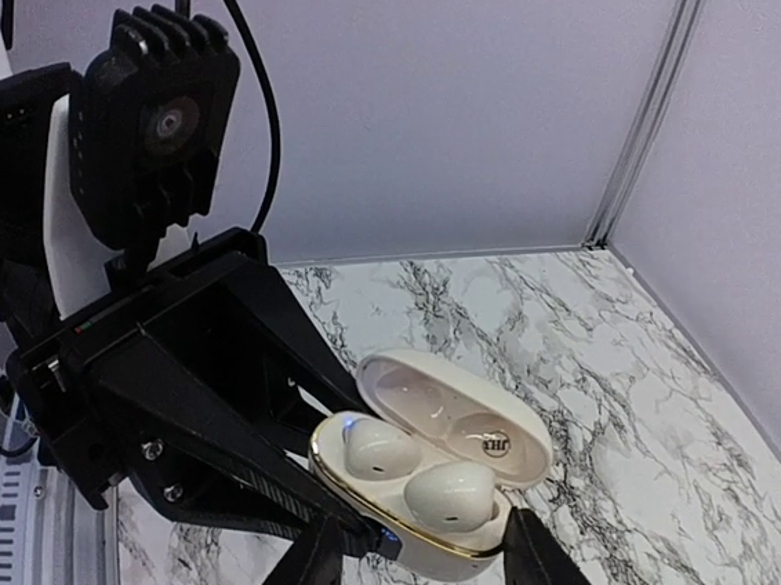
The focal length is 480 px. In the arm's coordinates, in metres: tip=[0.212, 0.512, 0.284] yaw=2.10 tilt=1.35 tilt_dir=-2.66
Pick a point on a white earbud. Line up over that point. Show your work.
White earbud: at (449, 497)
Spot straight below the gripper: (425, 534)
Gap right in the picture ≈ 0.003 m
Gap up in the picture ≈ 0.004 m
Picture right, in the arm's axes = (cos(yaw), sin(yaw)) = (cos(2.10), sin(2.10)) = (-0.505, 0.863)
Picture up, in the arm's axes = (-sin(yaw), cos(yaw)) = (-0.863, -0.505)
Move = gap right * picture right + gap up * picture up = 0.003 * (-0.505, 0.863) + 0.004 * (-0.863, -0.505) = (-0.005, 0.001) m
New position = tip + move = (0.212, 0.512) + (-0.005, 0.001) = (0.207, 0.513) m
Distance to move = sqrt((-0.005)^2 + 0.001^2) = 0.005 m
Lined up before the move (within 0.02 m)? 0.005 < 0.02, so yes
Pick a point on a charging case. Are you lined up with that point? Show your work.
Charging case: at (461, 417)
Spot straight below the gripper: (425, 534)
Gap right in the picture ≈ 0.007 m
Gap up in the picture ≈ 0.026 m
Picture right, in the arm's axes = (cos(yaw), sin(yaw)) = (cos(2.10), sin(2.10)) = (-0.505, 0.863)
Picture up, in the arm's axes = (-sin(yaw), cos(yaw)) = (-0.863, -0.505)
Move = gap right * picture right + gap up * picture up = 0.007 * (-0.505, 0.863) + 0.026 * (-0.863, -0.505) = (-0.026, -0.007) m
New position = tip + move = (0.212, 0.512) + (-0.026, -0.007) = (0.186, 0.505) m
Distance to move = sqrt((-0.026)^2 + (-0.007)^2) = 0.027 m
Lined up (within 0.02 m)? 0.027 >= 0.02, so no
